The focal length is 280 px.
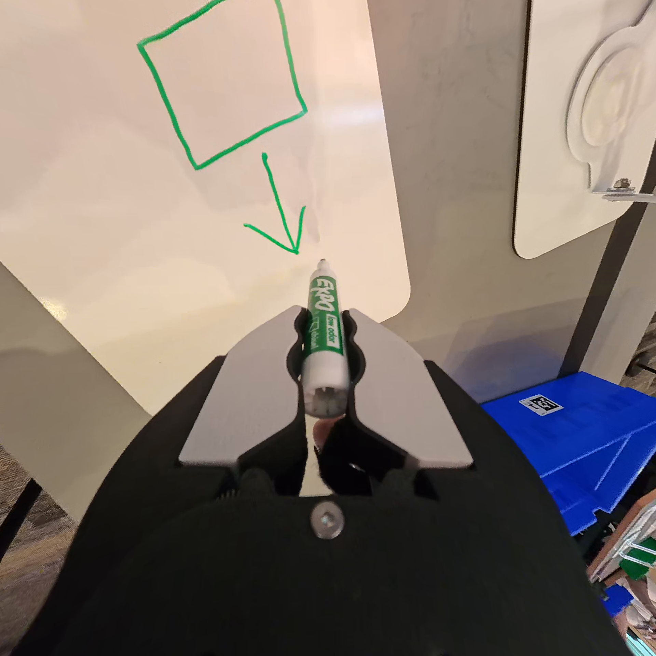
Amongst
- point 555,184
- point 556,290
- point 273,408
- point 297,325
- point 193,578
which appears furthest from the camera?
point 556,290

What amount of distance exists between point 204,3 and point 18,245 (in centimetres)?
14.9

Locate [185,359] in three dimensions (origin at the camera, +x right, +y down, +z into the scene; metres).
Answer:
(-0.101, 0.022, 0.195)

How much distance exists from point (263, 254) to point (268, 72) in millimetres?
95

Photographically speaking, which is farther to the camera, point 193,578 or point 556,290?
point 556,290

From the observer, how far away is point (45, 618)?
0.136 ft

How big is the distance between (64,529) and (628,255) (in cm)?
183.1

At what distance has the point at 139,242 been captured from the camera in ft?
0.517

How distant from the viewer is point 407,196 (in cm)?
20.5

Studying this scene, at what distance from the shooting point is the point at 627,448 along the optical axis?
0.380 metres

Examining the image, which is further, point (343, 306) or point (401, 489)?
point (343, 306)

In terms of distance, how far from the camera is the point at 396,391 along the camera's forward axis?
0.268 ft

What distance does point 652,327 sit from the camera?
218.7 cm

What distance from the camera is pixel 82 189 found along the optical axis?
5.51 inches

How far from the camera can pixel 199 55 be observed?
5.33 inches

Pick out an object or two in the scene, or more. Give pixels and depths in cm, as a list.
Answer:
- green-labelled marker (324,333): 10.6 cm
- whiteboard (106,213): 14.7 cm
- green arrow (284,220): 18.0 cm

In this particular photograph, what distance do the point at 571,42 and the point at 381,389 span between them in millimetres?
297

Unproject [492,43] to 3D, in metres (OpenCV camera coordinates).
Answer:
(0.109, -0.188, 0.182)
